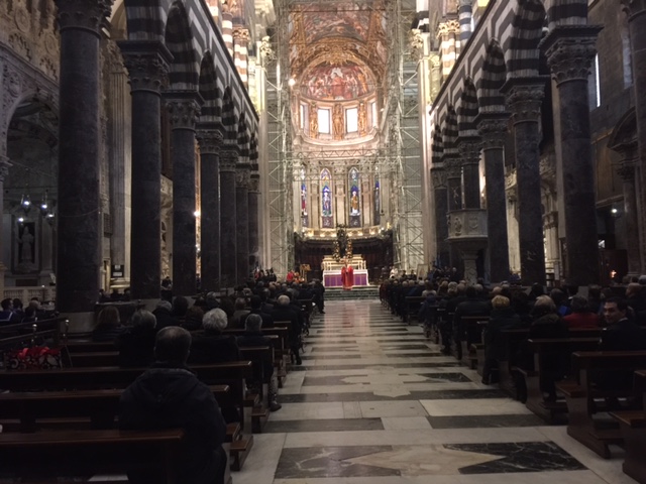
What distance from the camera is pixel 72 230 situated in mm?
8625

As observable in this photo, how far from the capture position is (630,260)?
16.3 metres

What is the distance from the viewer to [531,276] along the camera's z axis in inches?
568

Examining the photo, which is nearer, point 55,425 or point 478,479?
point 478,479

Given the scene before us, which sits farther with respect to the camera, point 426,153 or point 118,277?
point 426,153

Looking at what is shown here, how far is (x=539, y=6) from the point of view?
1473cm

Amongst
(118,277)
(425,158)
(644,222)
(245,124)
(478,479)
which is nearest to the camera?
(478,479)

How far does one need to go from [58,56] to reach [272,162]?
60.0 ft

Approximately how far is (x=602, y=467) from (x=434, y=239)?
77.5 feet

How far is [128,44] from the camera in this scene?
11.5 m

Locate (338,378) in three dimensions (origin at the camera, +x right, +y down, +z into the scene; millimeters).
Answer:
(234, 2049, 8688)

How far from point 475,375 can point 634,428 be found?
180 inches

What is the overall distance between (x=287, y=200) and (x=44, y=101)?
1992cm

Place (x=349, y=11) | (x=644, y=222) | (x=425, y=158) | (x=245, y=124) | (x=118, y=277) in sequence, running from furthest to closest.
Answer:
(x=349, y=11), (x=425, y=158), (x=245, y=124), (x=118, y=277), (x=644, y=222)

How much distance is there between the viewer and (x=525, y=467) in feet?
15.1

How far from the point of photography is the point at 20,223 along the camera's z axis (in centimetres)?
2314

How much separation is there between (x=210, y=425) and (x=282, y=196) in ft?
106

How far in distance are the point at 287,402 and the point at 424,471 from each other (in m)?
2.95

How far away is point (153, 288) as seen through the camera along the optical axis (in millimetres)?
11359

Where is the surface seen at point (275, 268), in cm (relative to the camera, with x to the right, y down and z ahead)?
(-298, 167, 3609)

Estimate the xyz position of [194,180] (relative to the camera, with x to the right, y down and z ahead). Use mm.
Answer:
(-3359, -1594, 15133)

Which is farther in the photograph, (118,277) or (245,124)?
(245,124)

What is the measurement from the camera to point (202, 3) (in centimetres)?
1638
